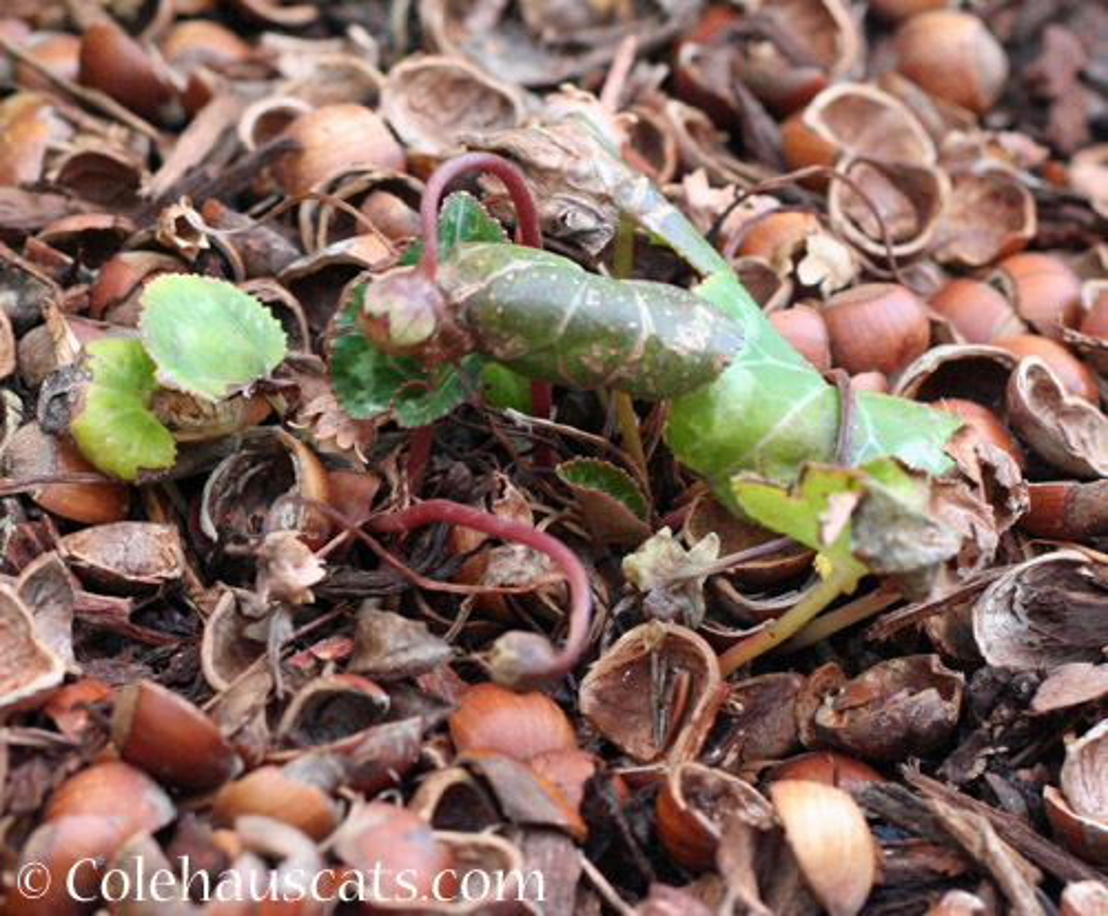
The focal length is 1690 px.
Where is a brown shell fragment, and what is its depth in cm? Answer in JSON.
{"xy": [889, 710], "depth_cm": 21.8}
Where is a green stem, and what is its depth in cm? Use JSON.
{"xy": [619, 395], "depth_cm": 22.6}
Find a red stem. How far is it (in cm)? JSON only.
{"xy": [521, 236], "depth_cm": 22.2}
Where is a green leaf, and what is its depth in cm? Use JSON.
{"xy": [860, 520], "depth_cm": 19.7}
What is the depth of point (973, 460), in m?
0.223
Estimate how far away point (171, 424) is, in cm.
22.5
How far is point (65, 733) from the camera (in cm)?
20.0
